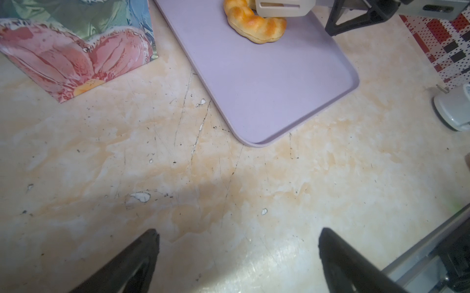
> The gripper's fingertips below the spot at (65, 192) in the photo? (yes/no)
Yes.
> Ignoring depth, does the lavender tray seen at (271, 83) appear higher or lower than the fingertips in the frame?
In the frame, the lavender tray seen at (271, 83) appears higher than the fingertips.
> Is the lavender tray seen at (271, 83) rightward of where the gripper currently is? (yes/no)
Yes.
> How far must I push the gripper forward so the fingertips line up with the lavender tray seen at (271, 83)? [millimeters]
Estimated 193 millimeters.
